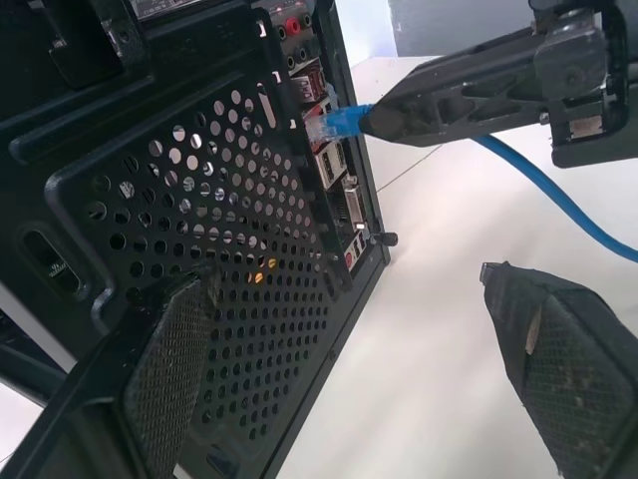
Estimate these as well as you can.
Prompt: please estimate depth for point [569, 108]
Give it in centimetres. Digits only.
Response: 11.6

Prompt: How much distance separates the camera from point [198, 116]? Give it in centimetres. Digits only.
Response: 13.2

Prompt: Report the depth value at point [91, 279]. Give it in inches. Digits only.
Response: 4.2

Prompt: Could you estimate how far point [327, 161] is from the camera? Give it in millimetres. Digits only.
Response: 209

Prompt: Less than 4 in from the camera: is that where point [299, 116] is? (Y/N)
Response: N

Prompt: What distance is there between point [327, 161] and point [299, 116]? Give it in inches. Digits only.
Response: 1.5

